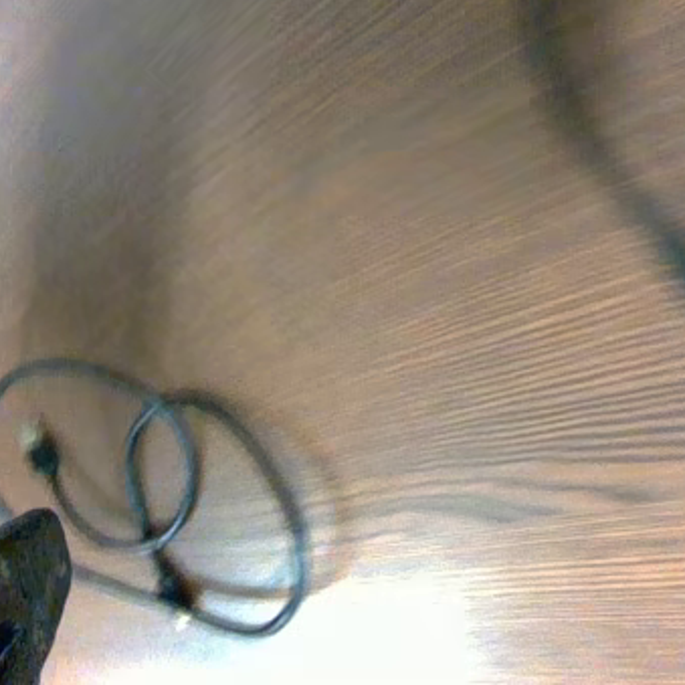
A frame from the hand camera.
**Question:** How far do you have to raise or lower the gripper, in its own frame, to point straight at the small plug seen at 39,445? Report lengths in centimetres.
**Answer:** 17.4 cm down

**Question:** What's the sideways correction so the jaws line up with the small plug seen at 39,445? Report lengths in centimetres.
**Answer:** 22.7 cm left

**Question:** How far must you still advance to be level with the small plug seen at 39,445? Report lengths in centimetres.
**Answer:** about 27.0 cm

